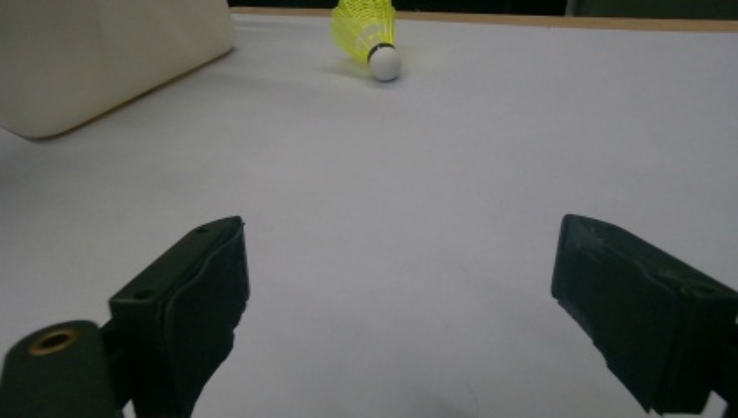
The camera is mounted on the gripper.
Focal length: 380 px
- Which is more close to camera, the spot at pixel <103, 74> or the spot at pixel <479, 244>? Tell me briefly.
- It's the spot at pixel <479, 244>.
- Which is more close to camera, the spot at pixel <568, 291> or the spot at pixel <476, 61>? Tell me briefly.
- It's the spot at pixel <568, 291>.
- Which is more close to camera, the spot at pixel <331, 103> or the spot at pixel <188, 173>? Tell me briefly.
- It's the spot at pixel <188, 173>.
- If you measured straight from the spot at pixel <188, 173> to the spot at pixel <103, 74> with a ruler, what would you get? Tell me briefly.
- That's roughly 165 mm.
- what depth is the spot at pixel <714, 77> at
Tell me briefly.
- 262 mm.
- How far is the spot at pixel <476, 61> from the spot at pixel <331, 103>? Tell me briefly.
- It comes to 136 mm.
